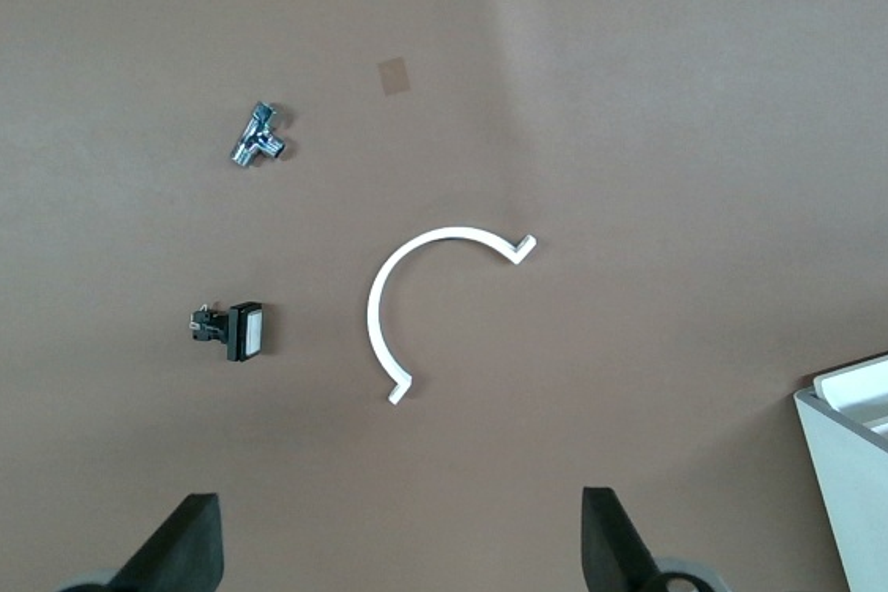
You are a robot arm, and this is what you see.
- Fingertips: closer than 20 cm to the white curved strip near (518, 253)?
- no
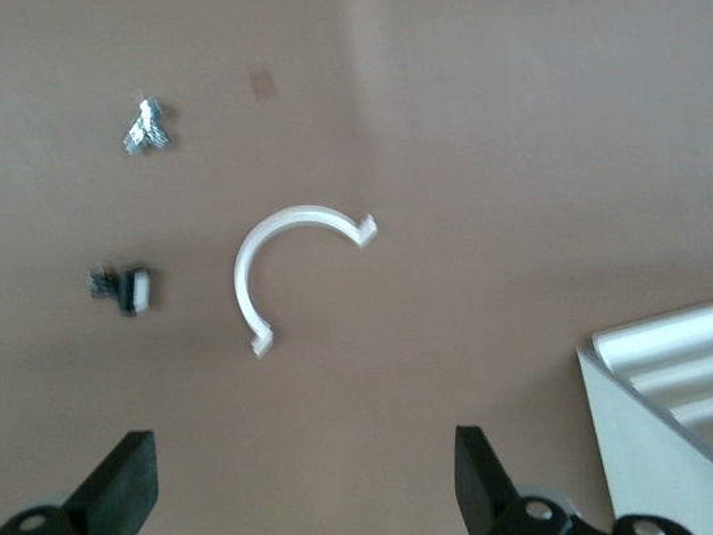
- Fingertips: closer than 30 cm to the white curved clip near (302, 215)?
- no
